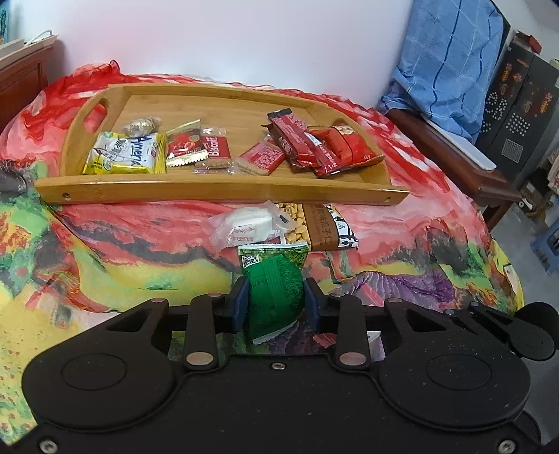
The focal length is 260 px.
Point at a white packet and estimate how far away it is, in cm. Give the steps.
Position in the image: (248, 224)
Edges: (212, 234), (288, 216)
Apparent span = sqrt((288 - 212)^2 + (234 - 216)^2) = 78 px
Physical span: about 5.8 cm
Distance from the camera = focal length * physical span / apparent span = 260 * 5.8 / 78 = 19.3 cm
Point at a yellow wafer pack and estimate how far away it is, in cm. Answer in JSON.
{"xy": [124, 155], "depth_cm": 19.7}
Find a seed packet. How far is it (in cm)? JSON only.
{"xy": [314, 224], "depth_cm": 22.2}
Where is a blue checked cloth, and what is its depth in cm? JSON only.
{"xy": [447, 63], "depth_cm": 58.9}
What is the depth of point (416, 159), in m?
0.472
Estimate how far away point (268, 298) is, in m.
0.139
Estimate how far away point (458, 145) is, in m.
0.615
